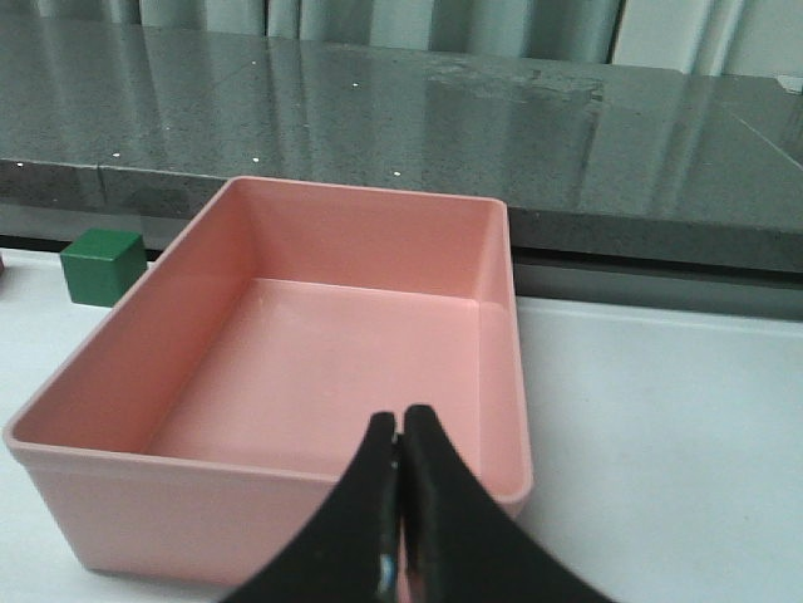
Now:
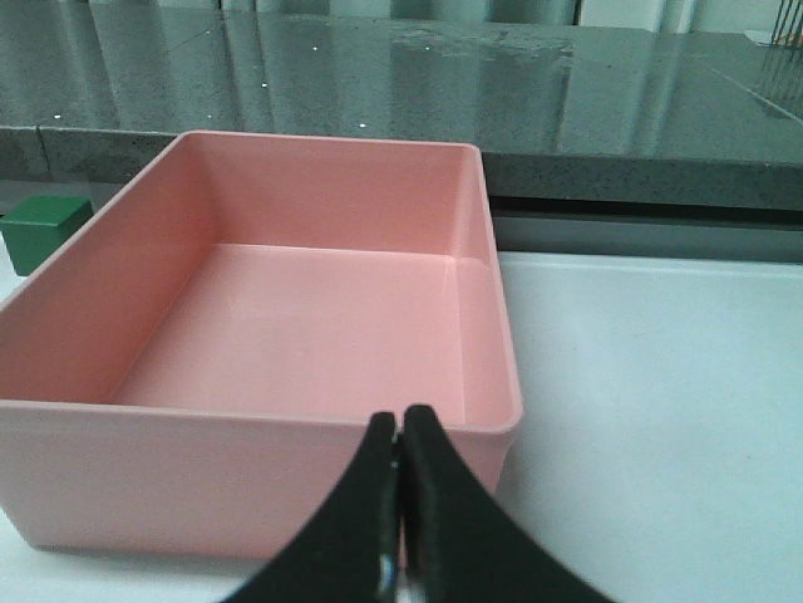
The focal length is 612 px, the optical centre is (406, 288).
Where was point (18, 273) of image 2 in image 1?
[73, 301]
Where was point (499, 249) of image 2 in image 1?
[522, 296]
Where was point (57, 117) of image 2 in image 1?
[116, 155]
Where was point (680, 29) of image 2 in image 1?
[713, 71]
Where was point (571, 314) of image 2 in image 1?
[587, 366]
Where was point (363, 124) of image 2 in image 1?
[397, 173]
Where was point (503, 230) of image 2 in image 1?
[527, 277]
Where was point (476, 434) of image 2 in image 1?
hidden
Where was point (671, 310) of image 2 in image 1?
[684, 367]
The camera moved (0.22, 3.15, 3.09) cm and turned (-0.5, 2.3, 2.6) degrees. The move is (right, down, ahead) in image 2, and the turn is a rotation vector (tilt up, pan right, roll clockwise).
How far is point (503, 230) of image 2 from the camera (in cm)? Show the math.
In image 1: (527, 277)
Lens distortion: small
Without the rotation = (527, 277) rotated by (0.5, -2.3, -2.6) degrees = (501, 267)
Disparity in y = 267 − 230 = 37 px
Pixels from centre = 267 − 288 = -21 px
Depth = (focal length × move down − pixels from centre × move ahead) ÷ disparity = (612 × 3.15 − (-21) × 3.09) ÷ 37 = (1927.8 − (-64.89)) ÷ 37 = 1992.69 ÷ 37 = 53.9 cm
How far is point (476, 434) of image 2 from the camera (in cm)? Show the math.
In image 1: hidden, so can't triangulate
Depth ≈ 22.9 cm
